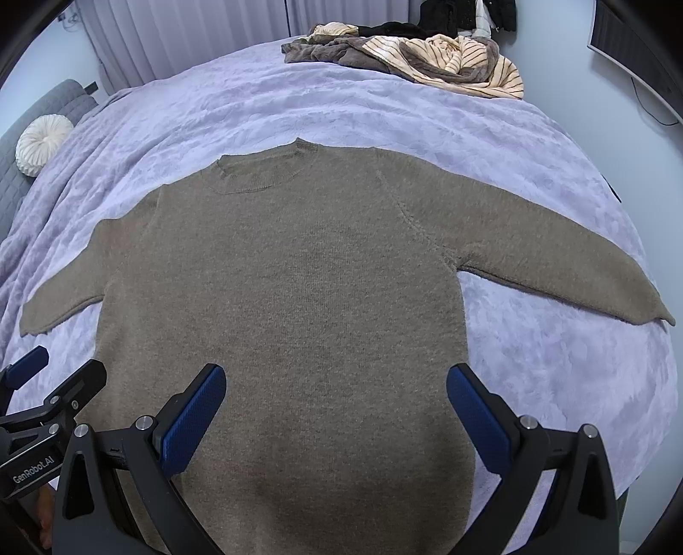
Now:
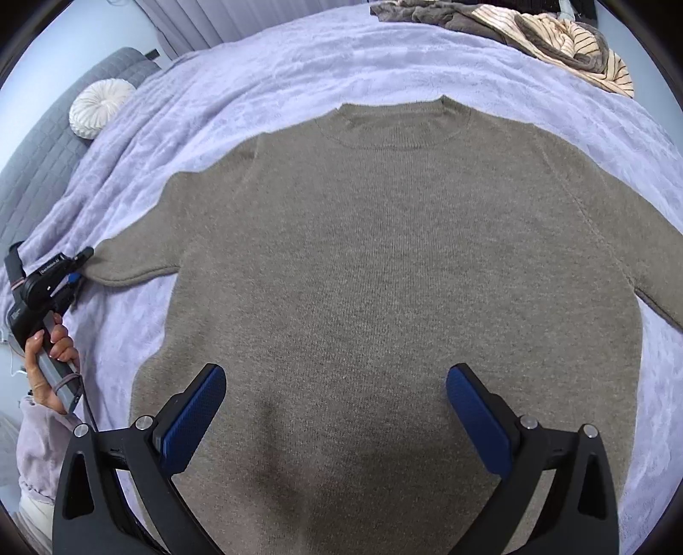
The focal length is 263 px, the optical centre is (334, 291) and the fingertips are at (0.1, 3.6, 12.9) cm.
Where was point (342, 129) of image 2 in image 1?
[217, 178]
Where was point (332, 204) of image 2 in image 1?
[200, 240]
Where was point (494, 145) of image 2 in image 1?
[332, 174]
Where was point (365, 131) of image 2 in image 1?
[232, 179]
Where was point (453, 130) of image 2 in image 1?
[299, 168]
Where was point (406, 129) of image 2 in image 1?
[261, 174]
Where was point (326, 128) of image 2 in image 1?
[206, 179]
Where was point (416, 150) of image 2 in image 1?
[265, 190]
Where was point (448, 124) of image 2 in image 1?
[296, 163]
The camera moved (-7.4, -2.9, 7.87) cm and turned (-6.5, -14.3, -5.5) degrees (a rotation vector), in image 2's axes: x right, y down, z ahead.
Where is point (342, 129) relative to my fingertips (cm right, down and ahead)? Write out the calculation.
In image 1: (217, 178)
Lens distortion: too large to triangulate
Estimated depth ≈ 25.0 cm
Right of the camera ≈ 0.9 cm
Down from the camera ≈ -17.9 cm
Offset = (right, down, depth) - fingertips = (0.9, -17.9, 25.0) - (0.1, 3.6, 12.9) = (0.8, -21.5, 12.1) cm
Is that point where the fingertips would close? no
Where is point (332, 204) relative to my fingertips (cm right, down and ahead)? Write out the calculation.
In image 1: (200, 240)
Lens distortion: too large to triangulate
Estimated depth ≈ 21.0 cm
Right of the camera ≈ -0.2 cm
Down from the camera ≈ -7.2 cm
Offset = (right, down, depth) - fingertips = (-0.2, -7.2, 21.0) - (0.1, 3.6, 12.9) = (-0.3, -10.8, 8.1) cm
Is that point where the fingertips would close? no
